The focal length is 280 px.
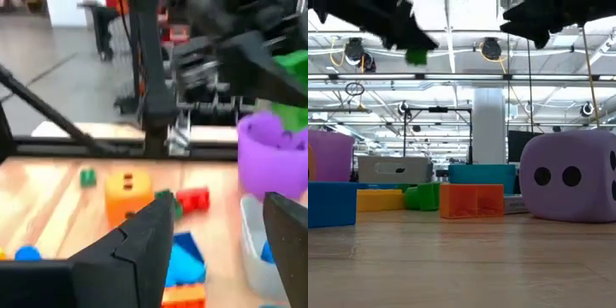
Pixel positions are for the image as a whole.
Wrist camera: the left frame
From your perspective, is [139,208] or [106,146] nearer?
[139,208]

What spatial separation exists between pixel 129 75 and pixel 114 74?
3.483 ft

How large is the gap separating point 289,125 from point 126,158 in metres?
0.502

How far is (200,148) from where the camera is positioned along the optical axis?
69.4 cm

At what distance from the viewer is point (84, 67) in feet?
13.553

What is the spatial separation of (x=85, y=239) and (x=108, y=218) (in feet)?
0.165

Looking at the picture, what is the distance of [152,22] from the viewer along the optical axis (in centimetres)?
55.6

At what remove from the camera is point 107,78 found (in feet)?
12.266

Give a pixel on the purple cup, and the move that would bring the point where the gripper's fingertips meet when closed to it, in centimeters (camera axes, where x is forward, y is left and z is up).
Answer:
[282,158], offset (34.9, -19.8, 1.1)

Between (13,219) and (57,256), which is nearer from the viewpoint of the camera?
(57,256)

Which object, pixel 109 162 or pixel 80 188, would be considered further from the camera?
pixel 109 162

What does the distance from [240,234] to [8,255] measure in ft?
1.245

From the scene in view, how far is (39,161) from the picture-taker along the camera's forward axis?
702mm

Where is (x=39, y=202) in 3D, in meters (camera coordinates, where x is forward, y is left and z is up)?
(0.577, 0.223, -0.095)

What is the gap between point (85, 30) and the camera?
17.747 ft

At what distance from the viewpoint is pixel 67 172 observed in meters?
0.656

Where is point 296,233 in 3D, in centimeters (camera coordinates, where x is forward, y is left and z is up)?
(7.3, -4.0, -2.2)

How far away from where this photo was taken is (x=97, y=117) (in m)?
2.811
